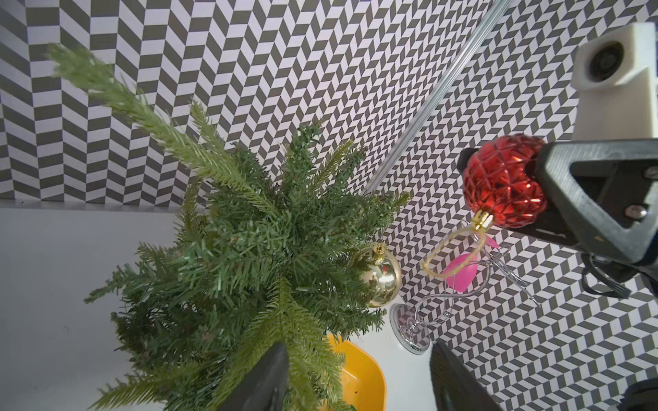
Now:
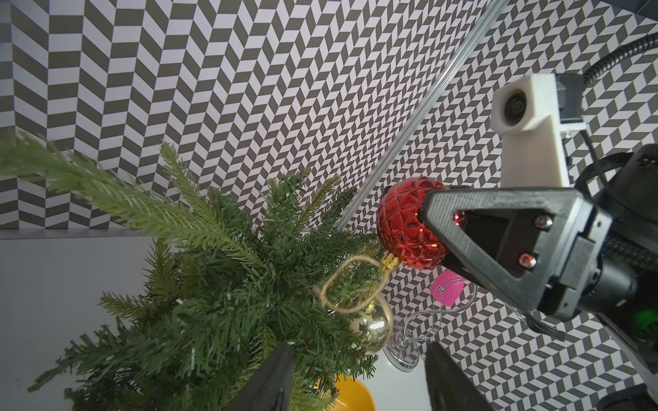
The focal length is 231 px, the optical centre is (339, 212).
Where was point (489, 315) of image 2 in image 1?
[502, 302]
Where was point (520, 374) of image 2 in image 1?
[534, 362]
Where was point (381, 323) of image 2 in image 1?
[390, 277]
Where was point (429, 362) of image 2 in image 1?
on the gripper
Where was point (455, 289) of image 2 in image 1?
[468, 275]
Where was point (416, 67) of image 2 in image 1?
[430, 51]
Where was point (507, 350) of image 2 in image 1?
[521, 337]
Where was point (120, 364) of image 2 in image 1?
[157, 295]
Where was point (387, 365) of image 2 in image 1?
[398, 347]
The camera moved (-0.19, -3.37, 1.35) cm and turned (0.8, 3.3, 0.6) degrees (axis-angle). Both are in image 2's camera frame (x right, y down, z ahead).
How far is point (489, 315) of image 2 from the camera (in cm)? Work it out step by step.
Same point in image 1: (502, 302)
Lens distortion: small, but non-square pixels can throw off triangulation
Depth ≈ 66.9 cm
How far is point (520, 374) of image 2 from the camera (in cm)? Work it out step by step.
Same point in image 1: (534, 362)
Lens distortion: small, but non-square pixels can throw off triangulation
Depth ≈ 62.9 cm
